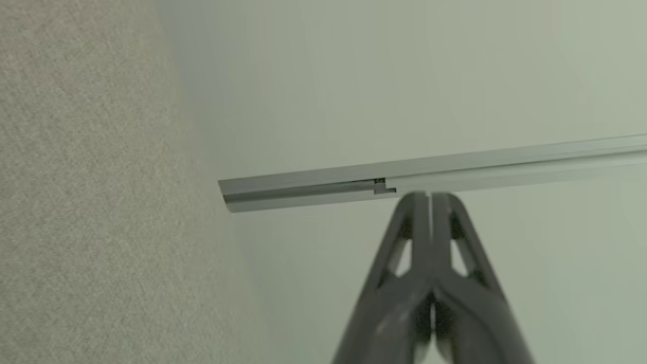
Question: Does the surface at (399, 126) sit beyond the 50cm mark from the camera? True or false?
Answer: true

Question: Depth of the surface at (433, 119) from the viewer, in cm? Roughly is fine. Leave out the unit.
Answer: 73

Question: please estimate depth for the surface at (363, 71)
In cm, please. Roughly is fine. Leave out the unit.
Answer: 70

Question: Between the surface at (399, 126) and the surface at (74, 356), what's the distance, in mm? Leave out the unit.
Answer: 556

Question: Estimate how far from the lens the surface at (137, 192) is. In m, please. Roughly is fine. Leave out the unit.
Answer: 0.33

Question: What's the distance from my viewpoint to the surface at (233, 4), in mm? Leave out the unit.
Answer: 673

